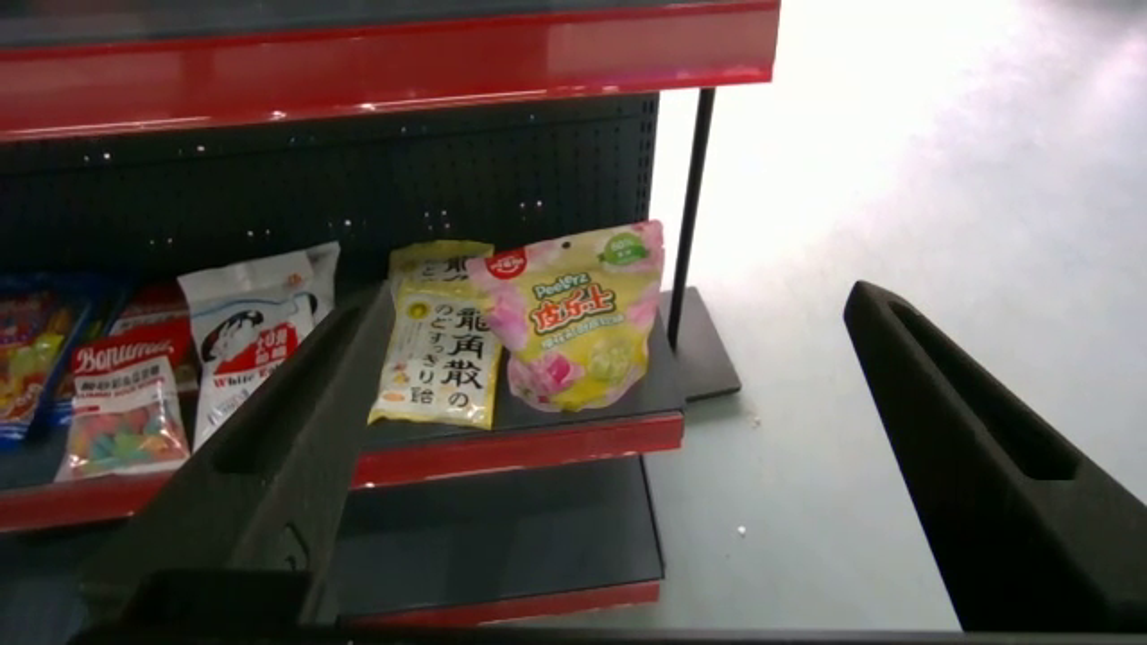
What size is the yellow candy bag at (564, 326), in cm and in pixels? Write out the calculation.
Real size ≈ 15.1 cm
Endpoints: (503, 340), (657, 305)
Size in the image = √((657 − 503)² + (340 − 305)²) = 158 px
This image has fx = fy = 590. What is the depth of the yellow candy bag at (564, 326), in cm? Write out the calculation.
Distance from the camera = focal length × real size ÷ size in the image = 590 × 15.1 ÷ 158 = 56.4 cm
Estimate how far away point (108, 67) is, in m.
0.272
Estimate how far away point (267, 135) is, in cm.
64.4
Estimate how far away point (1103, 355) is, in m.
1.292
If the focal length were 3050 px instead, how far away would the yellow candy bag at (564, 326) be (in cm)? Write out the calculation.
Distance from the camera = focal length × real size ÷ size in the image = 3050 × 15.1 ÷ 158 = 291.5 cm
